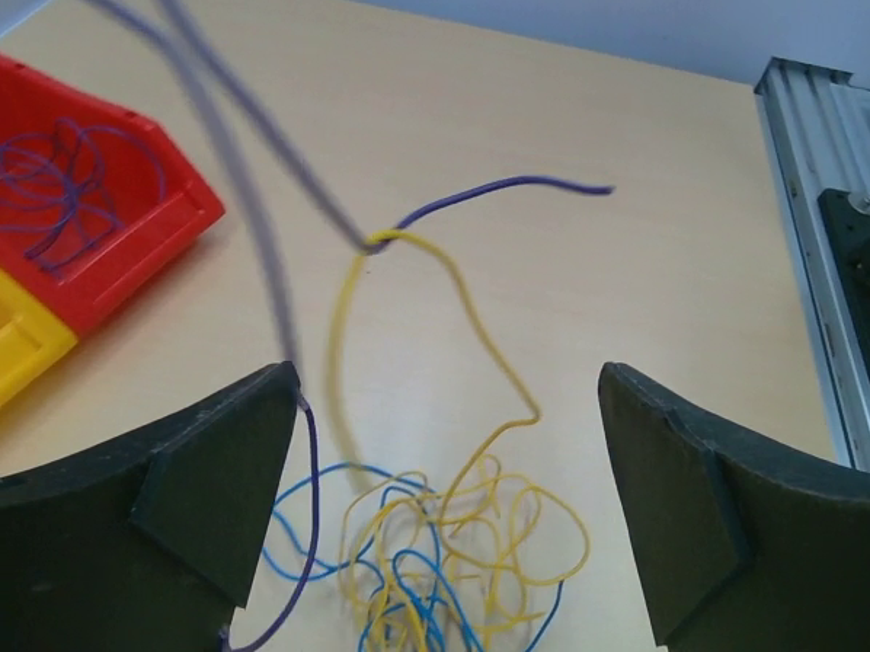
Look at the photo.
does the gripper need to shift right to line up with the yellow bin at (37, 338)
Yes or no?
Answer:
No
In this picture, how far from the camera is the yellow bin? [inches] Just the number.
Answer:
11.6
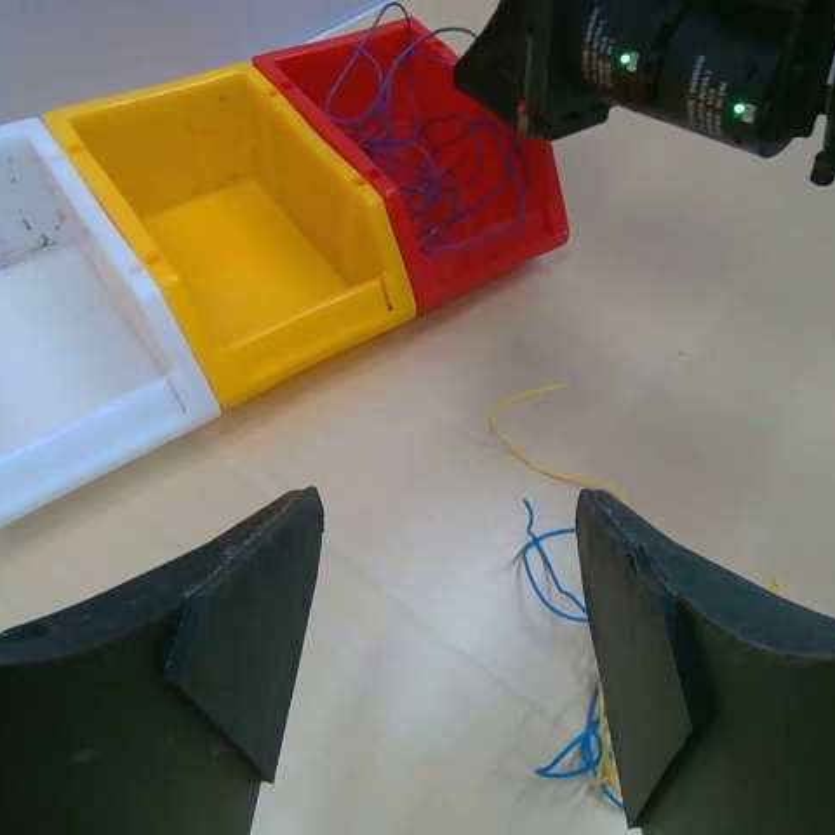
does the gripper need to shift right to line up with the yellow bin at (263, 235)
Yes or no?
Answer:
No
In this picture, how far from the camera is the red bin at (305, 73)? [inches] Just the number.
Answer:
16.6
